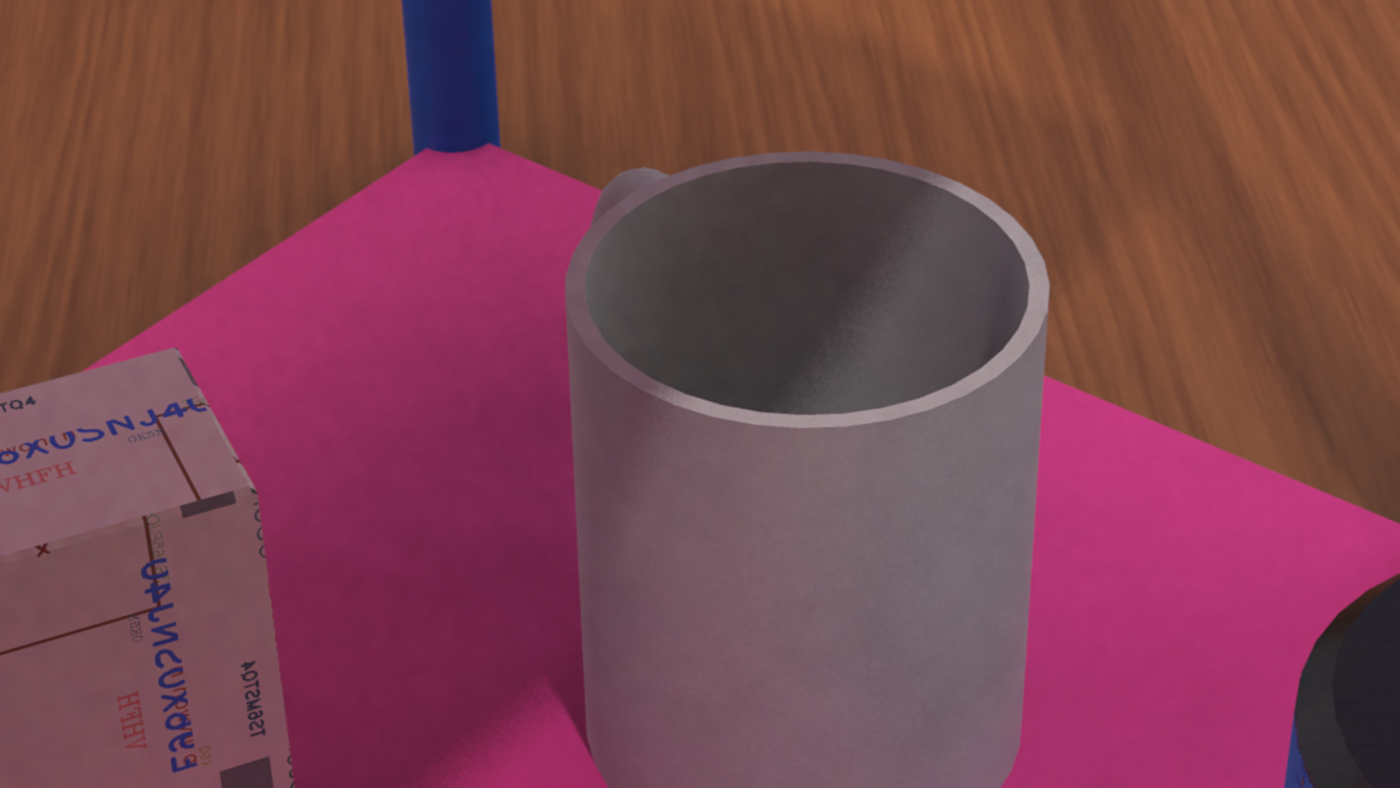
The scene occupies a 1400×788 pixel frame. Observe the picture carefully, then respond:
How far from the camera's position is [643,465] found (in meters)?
0.461

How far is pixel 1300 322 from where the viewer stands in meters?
0.633

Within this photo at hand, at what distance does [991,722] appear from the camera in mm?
499

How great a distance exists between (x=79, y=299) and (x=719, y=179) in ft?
0.645

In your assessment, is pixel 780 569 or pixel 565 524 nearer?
pixel 780 569

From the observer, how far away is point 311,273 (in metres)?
0.635

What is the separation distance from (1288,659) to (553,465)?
0.140m

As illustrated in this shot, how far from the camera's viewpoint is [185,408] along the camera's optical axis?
0.449 m

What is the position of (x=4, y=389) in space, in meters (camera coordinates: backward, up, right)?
(-0.621, 0.001, -0.138)

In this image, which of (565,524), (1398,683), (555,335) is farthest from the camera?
(555,335)

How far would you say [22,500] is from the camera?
43.3 cm

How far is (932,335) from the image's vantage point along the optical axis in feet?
1.680

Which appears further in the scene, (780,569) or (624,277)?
(624,277)

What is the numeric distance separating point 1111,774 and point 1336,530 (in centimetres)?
7.8

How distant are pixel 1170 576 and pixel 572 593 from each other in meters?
0.106

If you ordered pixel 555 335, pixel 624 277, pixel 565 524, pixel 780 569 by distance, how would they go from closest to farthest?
pixel 780 569
pixel 624 277
pixel 565 524
pixel 555 335

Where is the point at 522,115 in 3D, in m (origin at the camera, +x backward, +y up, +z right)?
(-0.701, 0.062, -0.040)

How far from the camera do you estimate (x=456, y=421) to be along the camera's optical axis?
594mm

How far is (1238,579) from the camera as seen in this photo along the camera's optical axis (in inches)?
21.81

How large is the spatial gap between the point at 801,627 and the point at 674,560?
0.070ft

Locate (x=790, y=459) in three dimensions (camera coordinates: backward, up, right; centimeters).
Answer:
(-44.9, -0.9, 1.3)

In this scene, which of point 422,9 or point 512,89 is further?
point 512,89

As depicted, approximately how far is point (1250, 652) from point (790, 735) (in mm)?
99
